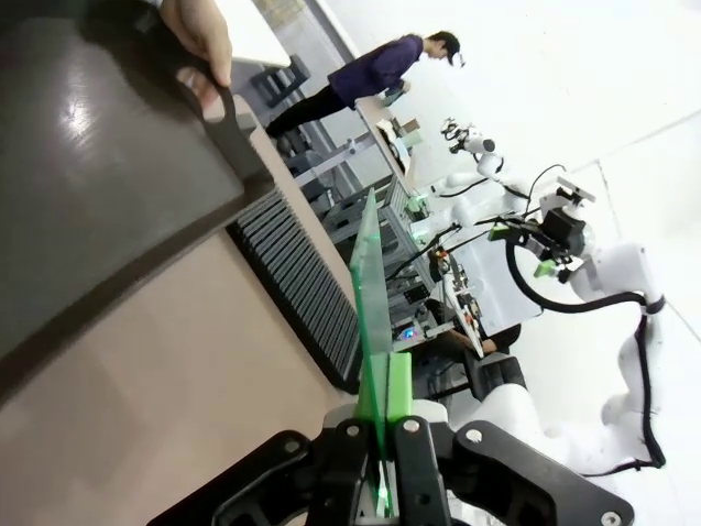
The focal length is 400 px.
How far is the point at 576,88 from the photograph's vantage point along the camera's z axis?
3397mm

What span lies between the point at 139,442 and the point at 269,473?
0.274 m

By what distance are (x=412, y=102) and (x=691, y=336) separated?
3724 millimetres

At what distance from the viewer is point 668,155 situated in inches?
132.92

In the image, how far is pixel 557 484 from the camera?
0.076 m

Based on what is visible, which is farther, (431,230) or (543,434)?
(431,230)

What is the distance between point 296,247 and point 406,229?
1695 millimetres

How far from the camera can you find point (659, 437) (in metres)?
0.587

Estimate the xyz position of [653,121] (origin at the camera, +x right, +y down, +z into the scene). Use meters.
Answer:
(3.320, -1.567, 3.285)

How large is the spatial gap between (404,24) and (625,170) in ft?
9.316

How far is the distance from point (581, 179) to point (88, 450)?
4600 mm

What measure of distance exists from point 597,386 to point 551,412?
1.787 ft

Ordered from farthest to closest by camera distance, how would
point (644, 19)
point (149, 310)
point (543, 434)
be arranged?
point (644, 19) > point (543, 434) > point (149, 310)

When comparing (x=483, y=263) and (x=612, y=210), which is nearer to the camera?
(x=483, y=263)

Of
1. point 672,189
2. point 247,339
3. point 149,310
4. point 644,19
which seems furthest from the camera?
point 672,189

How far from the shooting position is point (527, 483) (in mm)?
80

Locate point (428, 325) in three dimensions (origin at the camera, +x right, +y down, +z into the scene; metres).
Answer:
(0.562, 0.446, 2.809)

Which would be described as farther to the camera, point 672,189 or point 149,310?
point 672,189

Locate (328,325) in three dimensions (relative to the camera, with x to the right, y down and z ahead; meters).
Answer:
(-0.036, 0.102, 0.648)

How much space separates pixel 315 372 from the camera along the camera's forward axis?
0.596 meters

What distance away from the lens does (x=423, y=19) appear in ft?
11.088

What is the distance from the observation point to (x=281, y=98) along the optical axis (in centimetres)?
303.5

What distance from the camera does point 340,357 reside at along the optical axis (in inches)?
25.09
